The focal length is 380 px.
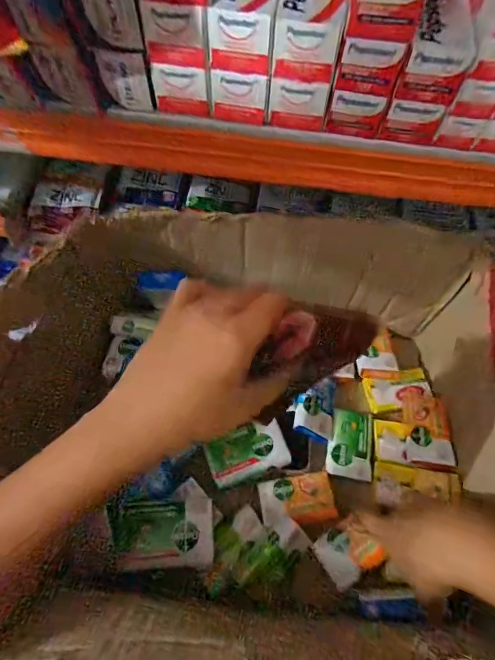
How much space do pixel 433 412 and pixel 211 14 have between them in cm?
42.1

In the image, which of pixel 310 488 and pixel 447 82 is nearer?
pixel 447 82

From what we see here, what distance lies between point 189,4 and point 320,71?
95mm

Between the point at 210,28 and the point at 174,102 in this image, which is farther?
the point at 174,102

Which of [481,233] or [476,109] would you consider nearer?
[476,109]

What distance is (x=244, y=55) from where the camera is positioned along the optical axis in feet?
0.872

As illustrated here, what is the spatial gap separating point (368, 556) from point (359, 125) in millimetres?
379

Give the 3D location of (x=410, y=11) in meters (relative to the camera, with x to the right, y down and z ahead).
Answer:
(0.097, -0.189, 0.229)

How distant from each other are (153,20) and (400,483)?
45.8 cm

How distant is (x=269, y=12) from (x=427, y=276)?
35.1cm

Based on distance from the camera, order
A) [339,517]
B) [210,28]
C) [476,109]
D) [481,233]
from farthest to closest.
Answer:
[481,233], [339,517], [476,109], [210,28]

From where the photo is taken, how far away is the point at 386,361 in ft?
1.512

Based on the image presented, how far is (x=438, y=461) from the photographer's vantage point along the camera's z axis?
407 mm

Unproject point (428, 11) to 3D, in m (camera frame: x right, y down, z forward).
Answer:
(0.122, -0.214, 0.259)

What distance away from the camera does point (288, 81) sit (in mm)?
278

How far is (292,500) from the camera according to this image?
1.321ft

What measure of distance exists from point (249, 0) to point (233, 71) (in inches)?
1.60

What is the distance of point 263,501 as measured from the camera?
0.400 metres

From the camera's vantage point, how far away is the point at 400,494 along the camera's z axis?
39.8 centimetres

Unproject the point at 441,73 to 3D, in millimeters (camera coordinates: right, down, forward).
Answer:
(130, -171, 257)

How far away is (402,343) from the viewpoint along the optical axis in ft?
1.661

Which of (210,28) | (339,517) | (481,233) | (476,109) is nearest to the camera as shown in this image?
(210,28)

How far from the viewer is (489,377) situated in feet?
1.301
